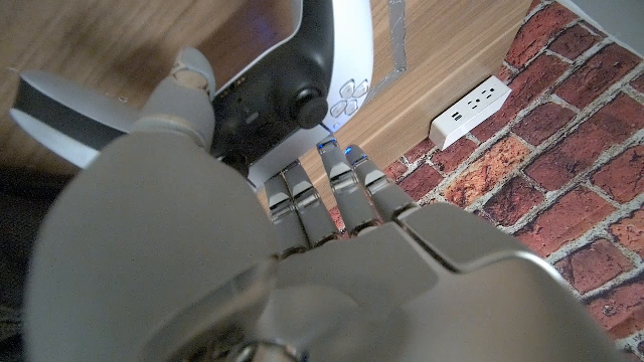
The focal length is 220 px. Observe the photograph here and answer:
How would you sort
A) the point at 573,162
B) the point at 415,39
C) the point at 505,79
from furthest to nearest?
the point at 505,79 → the point at 573,162 → the point at 415,39

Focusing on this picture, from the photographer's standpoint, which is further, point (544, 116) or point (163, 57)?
point (544, 116)

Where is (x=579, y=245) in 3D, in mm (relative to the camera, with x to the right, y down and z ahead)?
(458, 94, 391)

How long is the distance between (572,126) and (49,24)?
707 millimetres

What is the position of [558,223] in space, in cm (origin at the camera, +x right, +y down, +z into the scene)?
(44.4, 6.2, 41.0)

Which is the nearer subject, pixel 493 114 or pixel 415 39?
pixel 415 39

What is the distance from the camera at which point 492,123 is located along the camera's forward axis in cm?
49.8

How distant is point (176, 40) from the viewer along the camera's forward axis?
0.159m

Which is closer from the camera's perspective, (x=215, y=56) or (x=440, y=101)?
(x=215, y=56)

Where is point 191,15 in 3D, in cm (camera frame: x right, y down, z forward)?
(-8.4, -10.7, 15.2)

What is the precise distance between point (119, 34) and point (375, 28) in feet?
0.722

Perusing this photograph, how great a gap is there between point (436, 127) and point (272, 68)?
47.7 centimetres

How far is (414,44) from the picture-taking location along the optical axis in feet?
0.922

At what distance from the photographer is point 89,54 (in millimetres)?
143

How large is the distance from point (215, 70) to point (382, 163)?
16.34 inches

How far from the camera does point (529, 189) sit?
44.3cm

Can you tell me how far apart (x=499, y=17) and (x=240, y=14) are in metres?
0.371

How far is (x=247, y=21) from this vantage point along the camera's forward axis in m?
0.172

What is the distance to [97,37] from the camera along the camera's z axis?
0.139 metres

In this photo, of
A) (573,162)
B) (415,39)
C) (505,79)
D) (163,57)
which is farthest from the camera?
(505,79)

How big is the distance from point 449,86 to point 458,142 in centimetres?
16.7

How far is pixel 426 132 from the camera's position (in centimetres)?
51.3

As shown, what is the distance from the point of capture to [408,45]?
0.911ft
